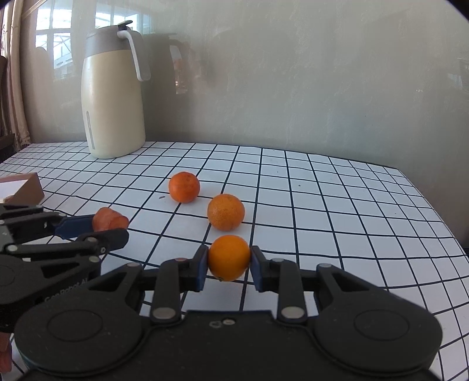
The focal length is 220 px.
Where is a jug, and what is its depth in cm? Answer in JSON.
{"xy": [112, 97], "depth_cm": 33.7}
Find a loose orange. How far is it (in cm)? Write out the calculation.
Location: (184, 186)
Edges: (168, 187), (200, 187)
Apparent size = 200 - 168 = 32 px
True size: about 4.0 cm
Distance from the camera = focal length * true size / apparent size = 220 * 4.0 / 32 = 27.5 cm
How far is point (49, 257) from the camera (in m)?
0.095
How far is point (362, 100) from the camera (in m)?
0.376
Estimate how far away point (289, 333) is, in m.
0.049
